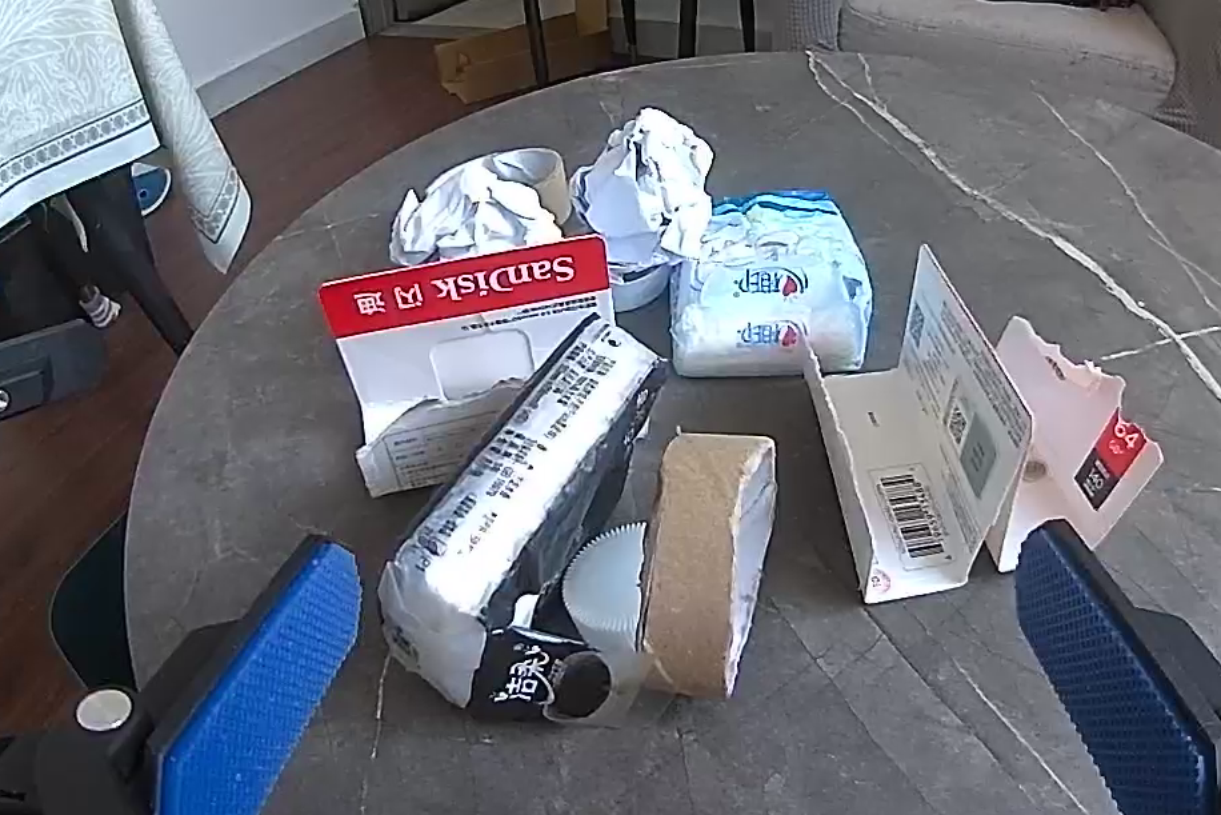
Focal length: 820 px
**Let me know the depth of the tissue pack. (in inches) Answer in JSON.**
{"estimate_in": 9.2}

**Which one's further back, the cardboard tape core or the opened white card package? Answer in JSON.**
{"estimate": "opened white card package"}

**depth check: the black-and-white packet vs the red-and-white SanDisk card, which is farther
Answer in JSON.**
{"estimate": "red-and-white SanDisk card"}

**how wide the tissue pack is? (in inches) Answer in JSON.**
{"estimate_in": 2.3}

